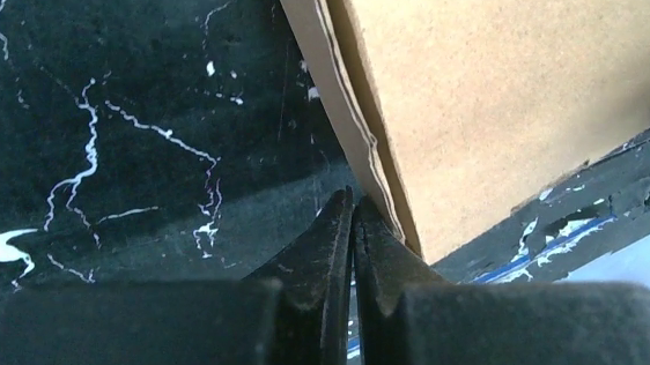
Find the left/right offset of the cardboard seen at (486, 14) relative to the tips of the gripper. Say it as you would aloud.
right by three centimetres

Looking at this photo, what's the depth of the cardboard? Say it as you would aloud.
nine centimetres

